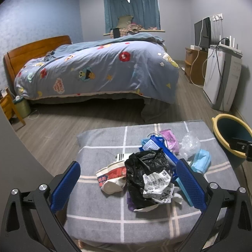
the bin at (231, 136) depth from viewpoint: 0.451 meters
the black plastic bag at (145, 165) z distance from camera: 0.259 meters
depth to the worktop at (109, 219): 0.226 meters
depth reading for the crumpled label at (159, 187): 0.216 meters
